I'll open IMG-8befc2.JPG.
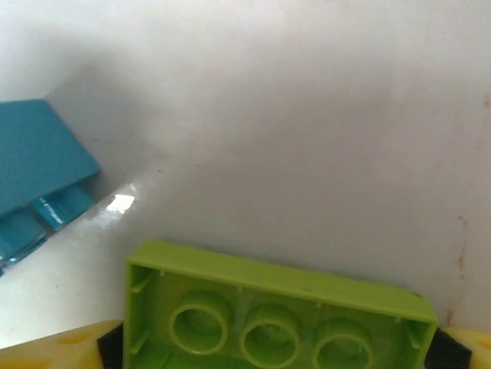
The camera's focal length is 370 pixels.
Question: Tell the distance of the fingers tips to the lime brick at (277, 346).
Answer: 1.0 cm

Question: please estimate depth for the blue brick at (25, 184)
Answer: 6.5 cm

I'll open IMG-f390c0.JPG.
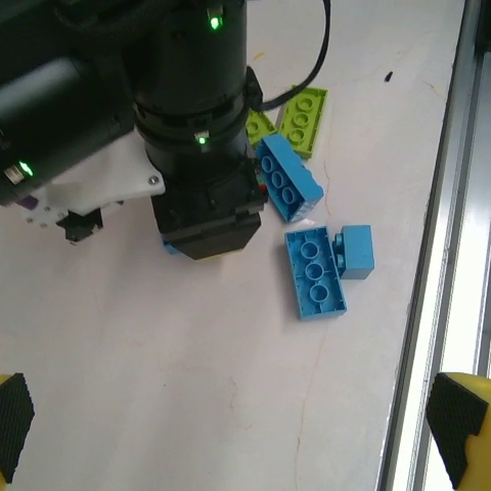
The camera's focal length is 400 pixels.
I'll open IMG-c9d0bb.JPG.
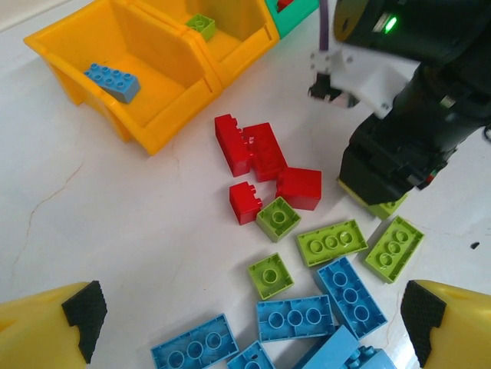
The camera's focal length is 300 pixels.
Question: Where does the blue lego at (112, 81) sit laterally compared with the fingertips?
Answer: Left: 16.8 cm

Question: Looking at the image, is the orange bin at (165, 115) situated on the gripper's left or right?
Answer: Left

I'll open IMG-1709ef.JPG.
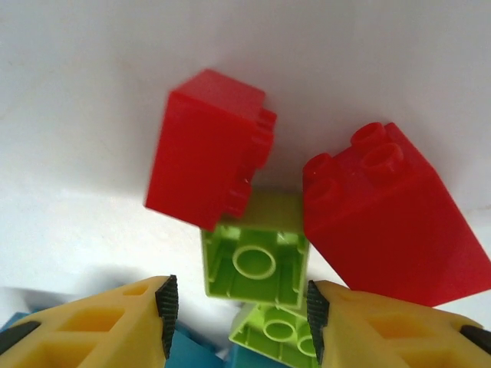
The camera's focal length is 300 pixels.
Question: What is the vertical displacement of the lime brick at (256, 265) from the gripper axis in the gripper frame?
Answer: Up: 0.7 cm

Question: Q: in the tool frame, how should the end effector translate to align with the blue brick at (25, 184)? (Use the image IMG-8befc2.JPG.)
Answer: Left: 4.7 cm; up: 4.7 cm

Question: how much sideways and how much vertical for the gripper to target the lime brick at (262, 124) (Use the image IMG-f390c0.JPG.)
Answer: Right: 3.3 cm; up: 1.5 cm

